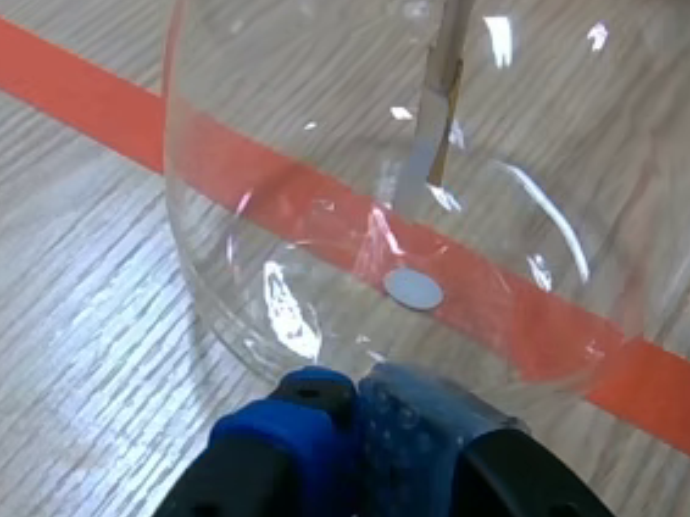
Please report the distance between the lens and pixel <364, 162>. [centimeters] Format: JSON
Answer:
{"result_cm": 24.3}
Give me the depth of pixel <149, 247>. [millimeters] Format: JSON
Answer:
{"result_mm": 201}
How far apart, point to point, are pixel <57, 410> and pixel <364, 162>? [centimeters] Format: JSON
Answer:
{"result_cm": 10.4}
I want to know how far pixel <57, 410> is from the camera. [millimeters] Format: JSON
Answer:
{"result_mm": 174}
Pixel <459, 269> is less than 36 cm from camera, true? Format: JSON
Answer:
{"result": true}
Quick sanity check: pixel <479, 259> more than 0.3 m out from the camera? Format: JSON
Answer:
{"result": false}
